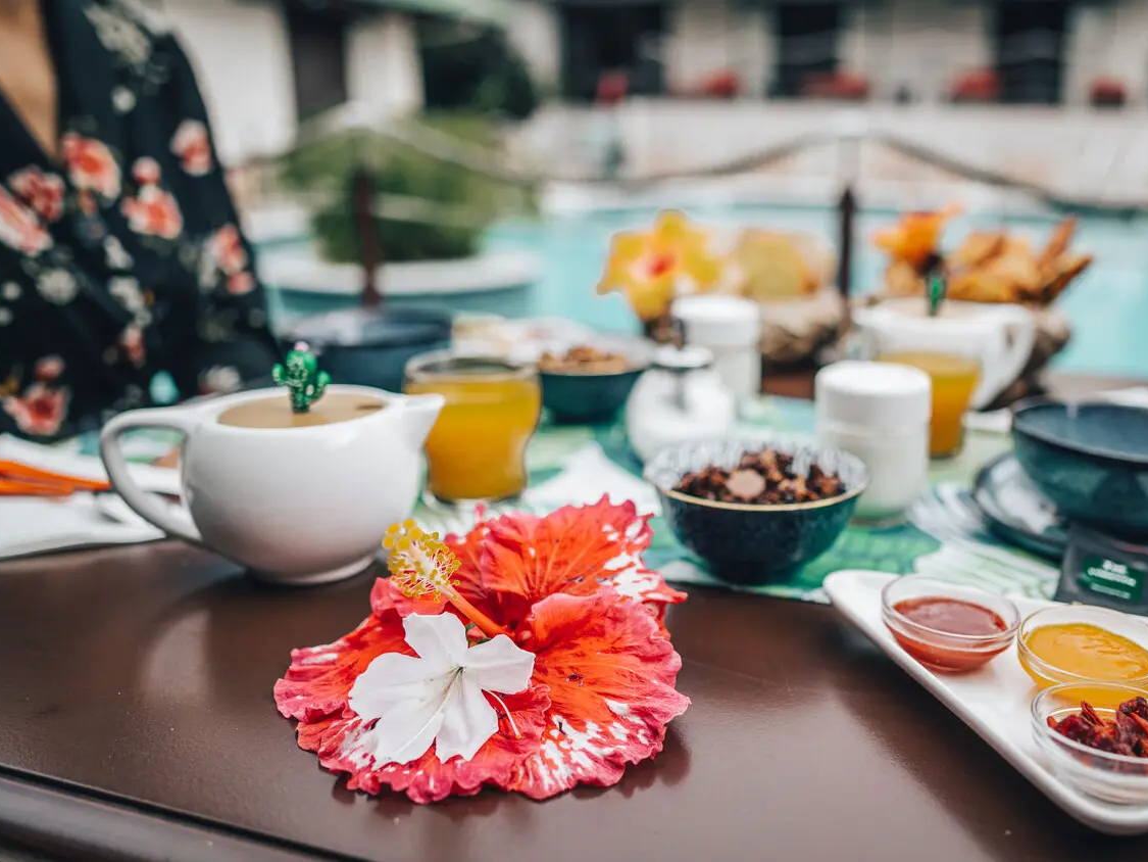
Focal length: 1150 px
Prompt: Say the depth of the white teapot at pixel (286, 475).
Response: 0.651 m

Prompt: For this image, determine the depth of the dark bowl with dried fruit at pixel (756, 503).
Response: 0.699 m

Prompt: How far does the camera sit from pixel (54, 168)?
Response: 1.087 m

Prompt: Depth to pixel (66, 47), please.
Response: 1.100 m

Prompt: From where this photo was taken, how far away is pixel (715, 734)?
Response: 0.560 m

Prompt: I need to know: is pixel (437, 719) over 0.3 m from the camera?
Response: Yep

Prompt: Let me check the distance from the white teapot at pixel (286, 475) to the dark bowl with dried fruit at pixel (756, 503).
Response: 0.273 m

